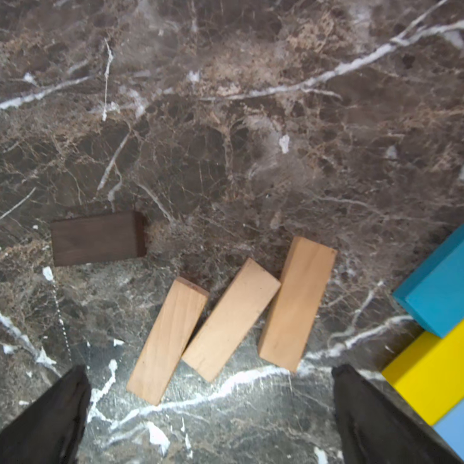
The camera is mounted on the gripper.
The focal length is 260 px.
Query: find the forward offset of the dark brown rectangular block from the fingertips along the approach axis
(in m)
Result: The dark brown rectangular block: 0.090 m.
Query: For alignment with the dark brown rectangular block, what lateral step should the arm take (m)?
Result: 0.075 m to the left, roughly.
